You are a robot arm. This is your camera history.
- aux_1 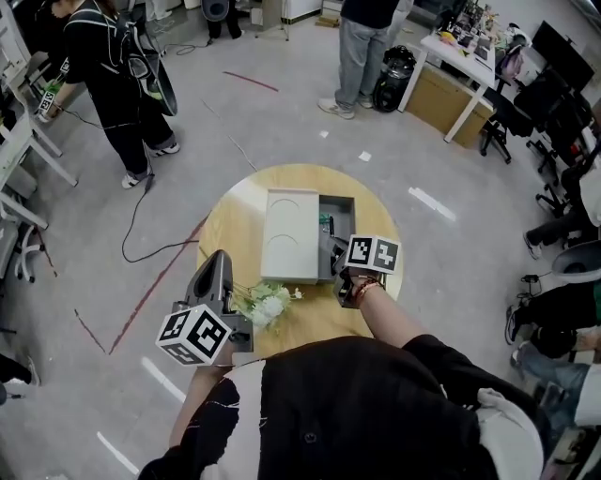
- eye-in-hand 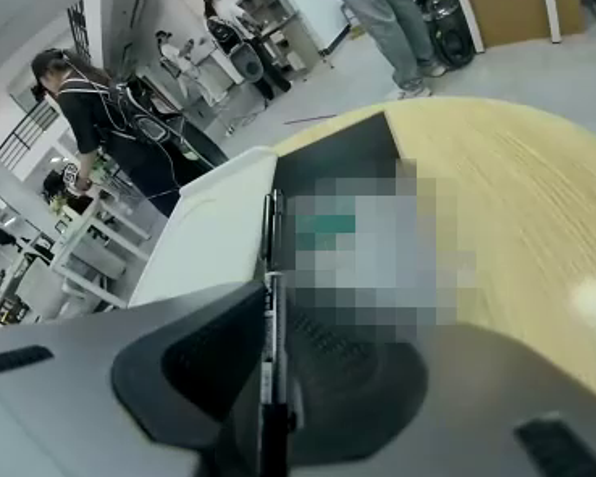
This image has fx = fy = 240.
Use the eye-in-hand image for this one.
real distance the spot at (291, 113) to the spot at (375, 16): 144 cm
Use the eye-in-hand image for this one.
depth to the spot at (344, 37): 255 cm
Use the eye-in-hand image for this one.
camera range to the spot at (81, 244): 210 cm
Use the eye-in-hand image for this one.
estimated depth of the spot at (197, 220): 22 cm
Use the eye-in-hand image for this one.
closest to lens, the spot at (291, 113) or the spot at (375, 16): The spot at (375, 16)
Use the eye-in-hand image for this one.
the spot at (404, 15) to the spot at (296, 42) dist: 192 cm
